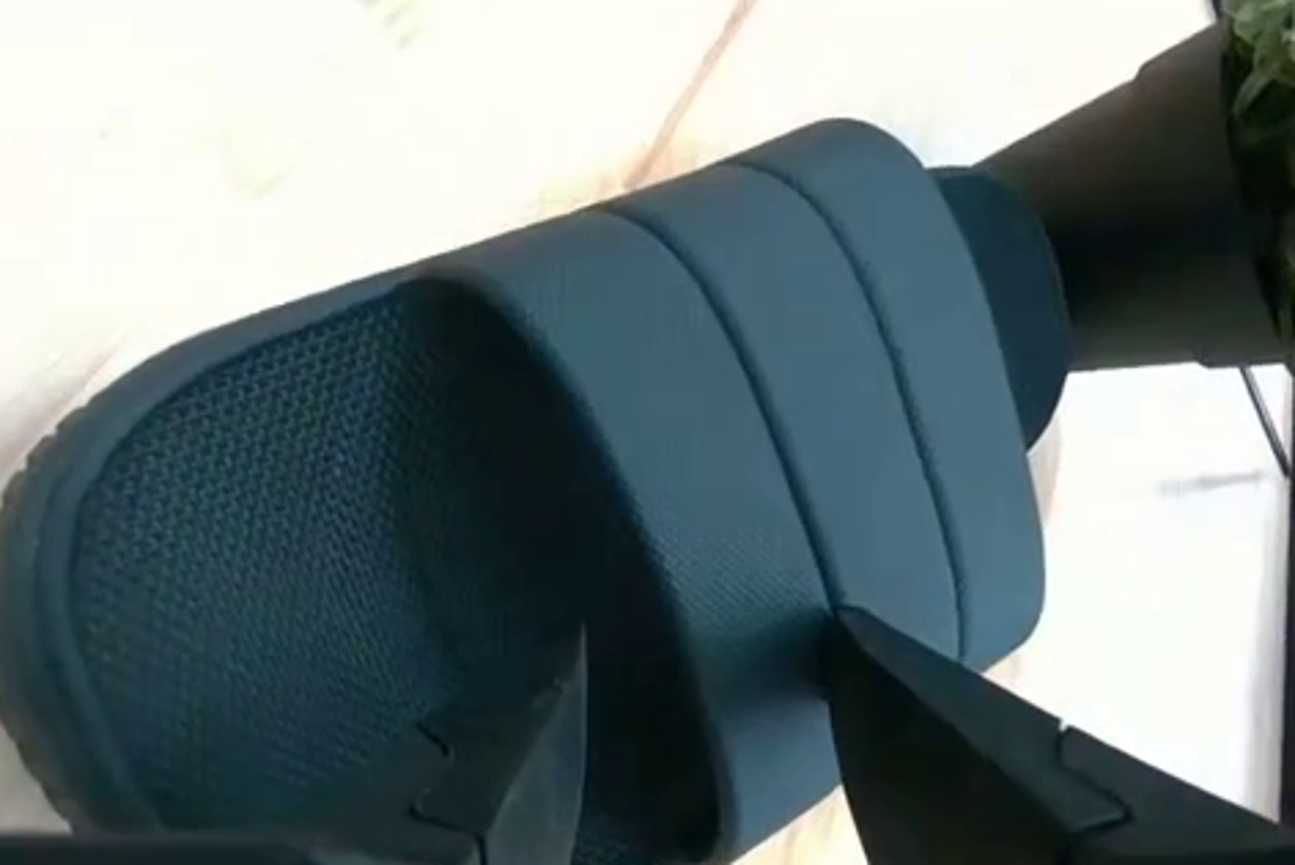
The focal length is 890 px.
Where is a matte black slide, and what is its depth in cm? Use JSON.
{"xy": [643, 427], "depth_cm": 10.2}
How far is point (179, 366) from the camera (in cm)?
9.5
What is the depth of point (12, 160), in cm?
10.2
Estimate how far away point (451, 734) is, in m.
0.072
